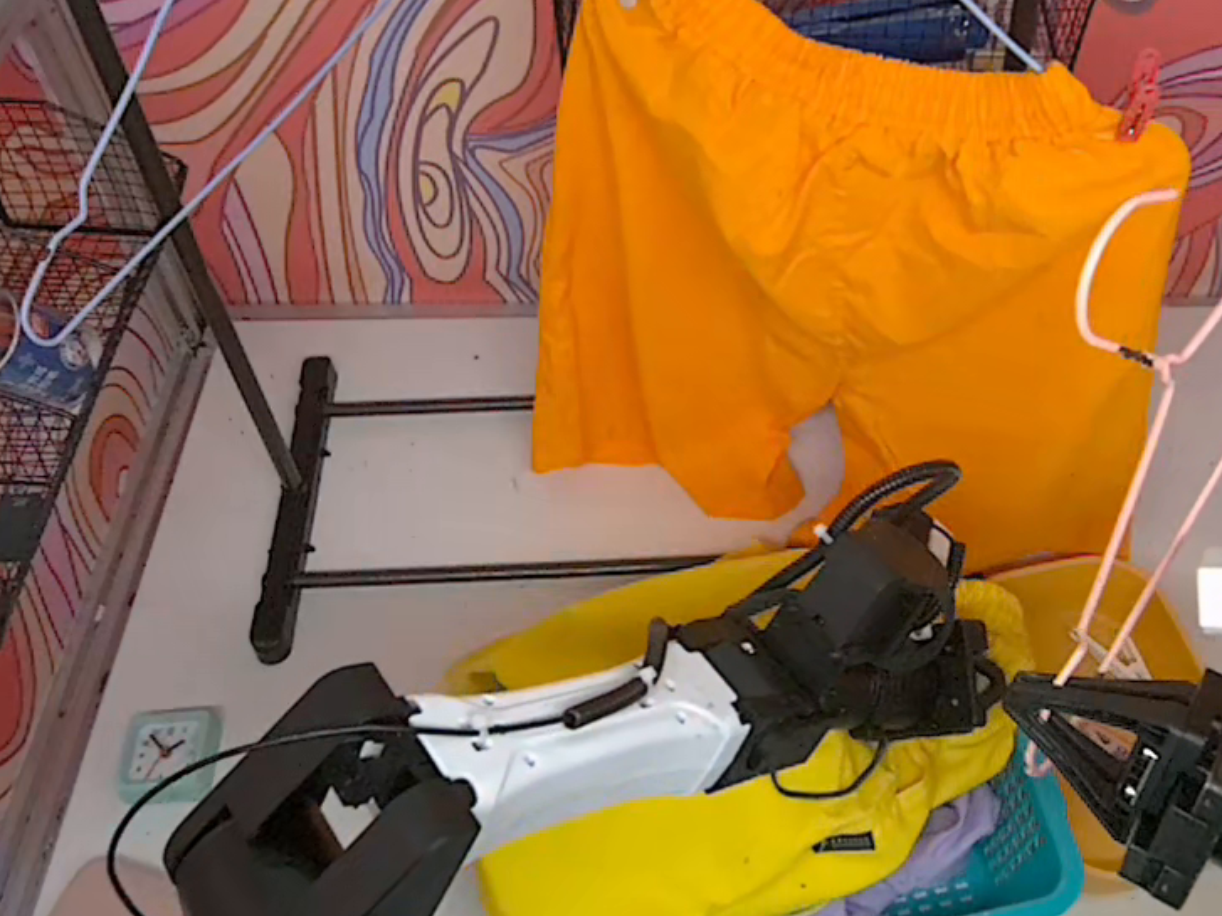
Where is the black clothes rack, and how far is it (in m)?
(306, 570), 1.043 m
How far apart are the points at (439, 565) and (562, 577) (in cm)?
10.2
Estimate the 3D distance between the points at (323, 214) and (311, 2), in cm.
22.3
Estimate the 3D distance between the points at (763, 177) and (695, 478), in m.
0.36
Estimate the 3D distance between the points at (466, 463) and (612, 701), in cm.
57.2
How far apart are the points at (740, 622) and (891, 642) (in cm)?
8.4
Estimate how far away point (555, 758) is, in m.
0.52
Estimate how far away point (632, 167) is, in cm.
85.4
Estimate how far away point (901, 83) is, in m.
0.73
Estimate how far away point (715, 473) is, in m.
1.08
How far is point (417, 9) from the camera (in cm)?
102.0
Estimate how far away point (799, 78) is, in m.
0.76
